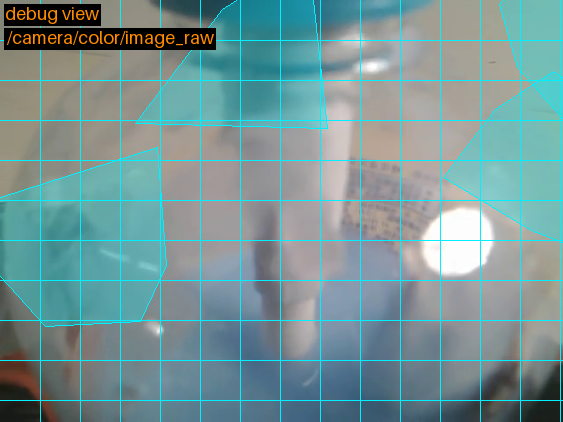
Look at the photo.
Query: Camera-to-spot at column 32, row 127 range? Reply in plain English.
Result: It's 42.3cm away.
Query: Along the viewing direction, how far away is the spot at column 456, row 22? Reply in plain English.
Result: I'd say 40.8cm.
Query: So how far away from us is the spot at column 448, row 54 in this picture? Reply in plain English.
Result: Close to 42.9cm.
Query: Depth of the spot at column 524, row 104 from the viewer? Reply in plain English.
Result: Approximately 43.7cm.
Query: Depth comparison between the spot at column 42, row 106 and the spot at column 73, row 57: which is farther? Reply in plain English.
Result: The spot at column 73, row 57 is the more distant one.
